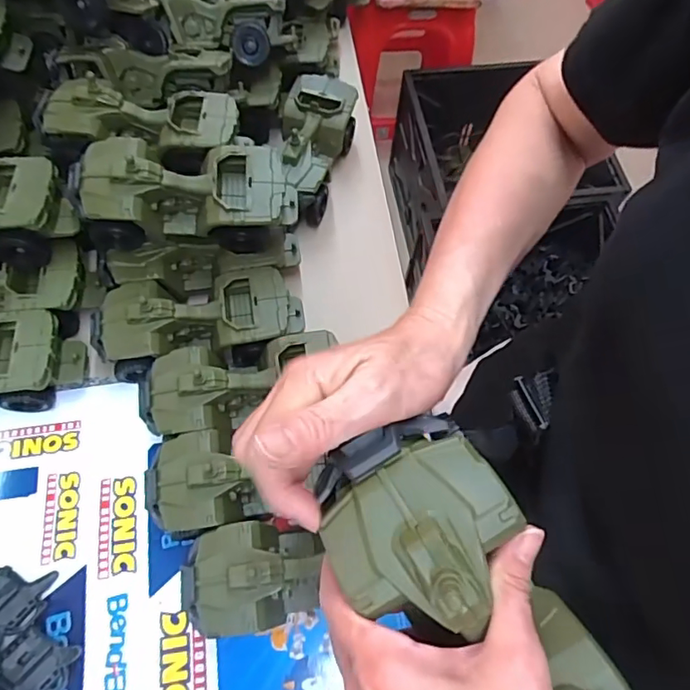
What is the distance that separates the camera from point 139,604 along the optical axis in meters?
0.450

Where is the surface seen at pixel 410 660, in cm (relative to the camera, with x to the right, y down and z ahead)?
(2.5, 12.2, 20.4)

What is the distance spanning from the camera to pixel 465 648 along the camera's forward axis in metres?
0.211

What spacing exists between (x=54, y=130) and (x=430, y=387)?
43.5 centimetres

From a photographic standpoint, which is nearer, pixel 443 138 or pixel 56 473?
pixel 56 473

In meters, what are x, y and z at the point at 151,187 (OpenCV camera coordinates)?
(-0.165, -0.135, 0.451)

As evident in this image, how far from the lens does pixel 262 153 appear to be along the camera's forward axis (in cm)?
48.2

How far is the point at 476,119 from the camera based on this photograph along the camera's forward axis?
1.421 metres

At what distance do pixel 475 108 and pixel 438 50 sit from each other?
0.350m

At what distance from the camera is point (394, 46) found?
5.130 feet

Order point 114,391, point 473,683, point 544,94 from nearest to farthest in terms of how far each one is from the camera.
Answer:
1. point 473,683
2. point 544,94
3. point 114,391

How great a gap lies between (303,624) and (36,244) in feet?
1.346

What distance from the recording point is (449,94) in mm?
1306

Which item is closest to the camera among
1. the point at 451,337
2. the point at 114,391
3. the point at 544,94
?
the point at 451,337

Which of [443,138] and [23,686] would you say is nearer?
[23,686]

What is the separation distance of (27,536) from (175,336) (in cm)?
21.6

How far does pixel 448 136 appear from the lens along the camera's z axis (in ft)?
4.805

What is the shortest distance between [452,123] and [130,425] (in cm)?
123.3

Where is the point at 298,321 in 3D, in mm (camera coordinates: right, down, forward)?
(-47, -24, 537)

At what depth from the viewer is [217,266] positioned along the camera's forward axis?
54.7 centimetres

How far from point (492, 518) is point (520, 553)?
0.076 feet

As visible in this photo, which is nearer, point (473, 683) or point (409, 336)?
point (473, 683)

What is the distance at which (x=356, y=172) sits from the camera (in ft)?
2.475
